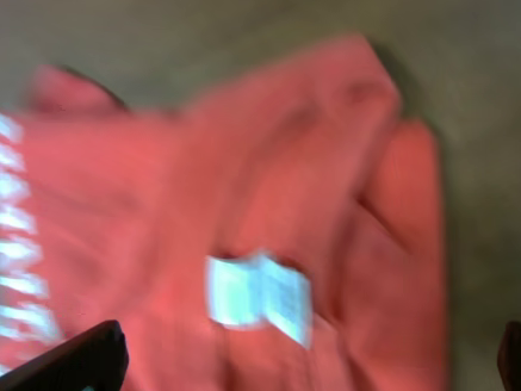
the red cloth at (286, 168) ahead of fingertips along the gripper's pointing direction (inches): 4.4
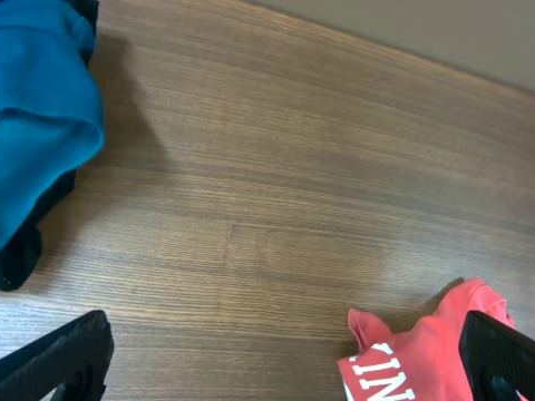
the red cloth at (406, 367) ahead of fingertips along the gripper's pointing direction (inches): 6.2
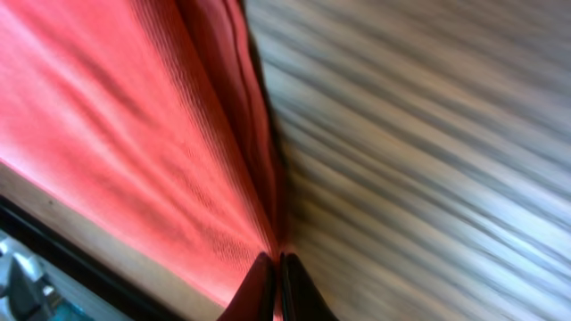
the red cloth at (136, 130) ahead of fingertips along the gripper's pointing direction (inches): 0.9
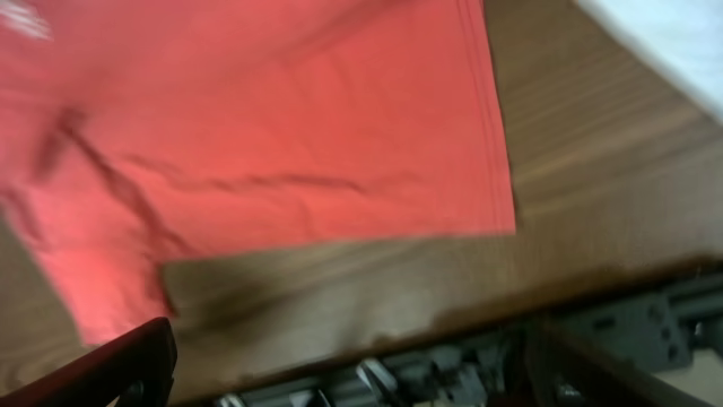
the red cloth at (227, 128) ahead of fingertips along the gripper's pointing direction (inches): 11.7
